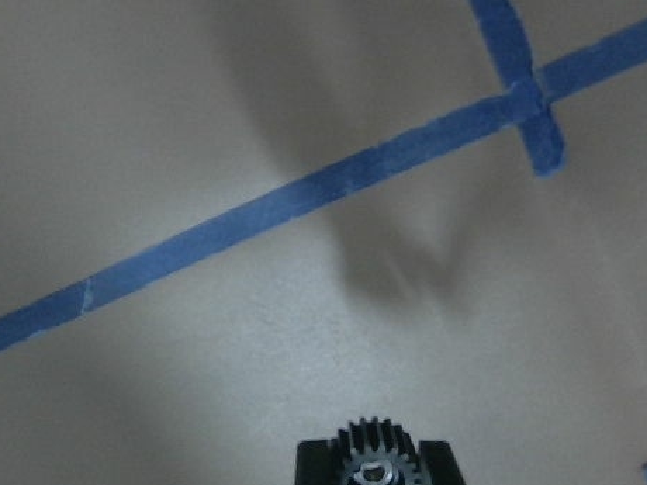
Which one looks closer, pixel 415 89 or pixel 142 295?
pixel 415 89

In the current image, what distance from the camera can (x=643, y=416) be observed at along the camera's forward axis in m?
0.200

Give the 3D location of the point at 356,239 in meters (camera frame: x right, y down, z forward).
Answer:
(0.009, -0.001, 0.187)

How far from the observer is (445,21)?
0.543ft

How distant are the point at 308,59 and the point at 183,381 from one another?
4.19 inches

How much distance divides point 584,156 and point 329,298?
0.265 feet

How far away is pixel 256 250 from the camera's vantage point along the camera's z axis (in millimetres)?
190

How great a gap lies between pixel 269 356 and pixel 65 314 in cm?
6.4

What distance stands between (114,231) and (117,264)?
0.011 meters

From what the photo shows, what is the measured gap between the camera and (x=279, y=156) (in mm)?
180

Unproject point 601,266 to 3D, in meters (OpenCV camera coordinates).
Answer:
(0.078, 0.007, 0.184)

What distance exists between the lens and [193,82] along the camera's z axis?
0.175 meters

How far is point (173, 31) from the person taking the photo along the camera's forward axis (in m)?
0.171

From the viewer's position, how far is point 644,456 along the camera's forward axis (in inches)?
8.04

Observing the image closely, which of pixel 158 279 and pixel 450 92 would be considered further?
pixel 158 279

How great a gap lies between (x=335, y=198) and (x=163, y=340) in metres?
0.070

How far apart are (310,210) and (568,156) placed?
71mm

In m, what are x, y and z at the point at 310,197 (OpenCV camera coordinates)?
(-0.004, -0.013, 0.184)

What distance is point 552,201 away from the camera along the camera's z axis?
17.9 cm

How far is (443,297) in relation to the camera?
0.191 metres
